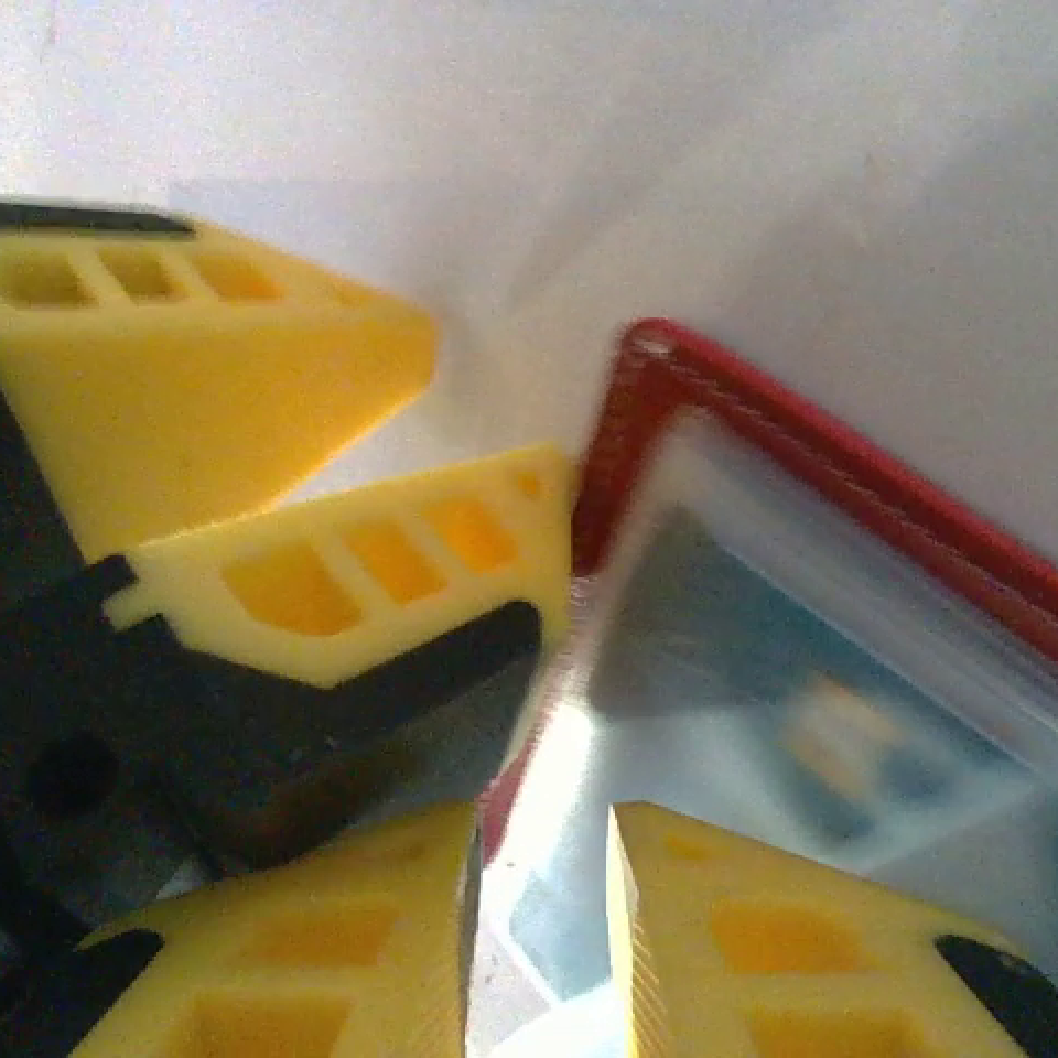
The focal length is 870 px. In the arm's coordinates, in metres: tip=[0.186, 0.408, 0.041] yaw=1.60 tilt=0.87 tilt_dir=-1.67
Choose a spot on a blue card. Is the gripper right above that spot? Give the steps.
Blue card: pixel (801, 706)
Going straight down, the gripper lands at: (700, 748)
Error right in the picture ≈ 0.013 m
Error up in the picture ≈ 0.013 m
Picture right, in the arm's axes = (cos(yaw), sin(yaw)) = (cos(1.60), sin(1.60)) = (-0.029, 1.000)
Picture up, in the arm's axes = (-sin(yaw), cos(yaw)) = (-1.000, -0.029)
Move = error right × picture right + error up × picture up = 0.013 × (-0.029, 1.000) + 0.013 × (-1.000, -0.029) = (-0.013, 0.013) m
Target = tip + move = (0.186, 0.408) + (-0.013, 0.013) = (0.173, 0.421) m
Length of the move = √((-0.013)² + 0.013²) = 0.018 m
Lined up (within 0.02 m)? 0.018 < 0.02, so yes
